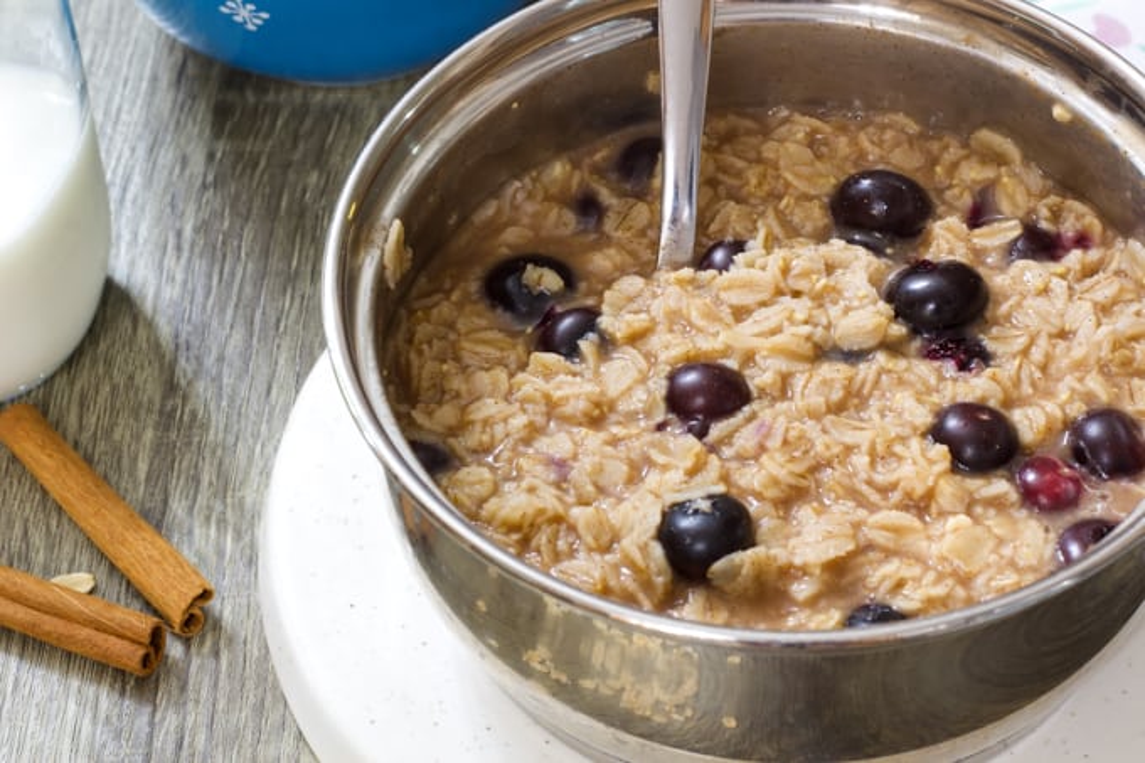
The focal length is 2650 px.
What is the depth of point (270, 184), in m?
0.515
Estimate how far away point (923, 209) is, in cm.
43.9
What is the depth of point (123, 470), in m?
0.466
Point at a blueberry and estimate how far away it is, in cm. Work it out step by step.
Location: (938, 295)
Opposite edges: (888, 297), (989, 293)
Apparent span = √((989 − 888)² + (297 − 293)²) = 101 px
Physical span ≈ 1.6 cm
Distance = focal length × physical span / apparent span = 2650 × 1.6 / 101 = 42.0 cm
